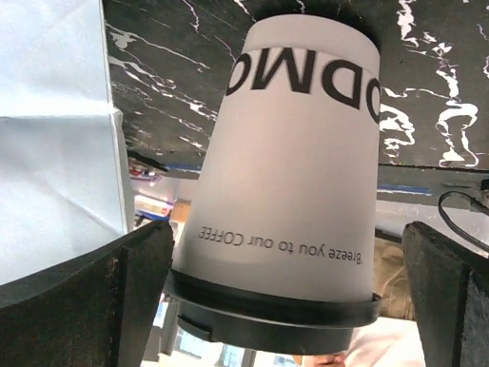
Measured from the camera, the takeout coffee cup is 13.7 centimetres away.
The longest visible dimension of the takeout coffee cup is 12.0 centimetres.
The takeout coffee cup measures 6.6 centimetres across.
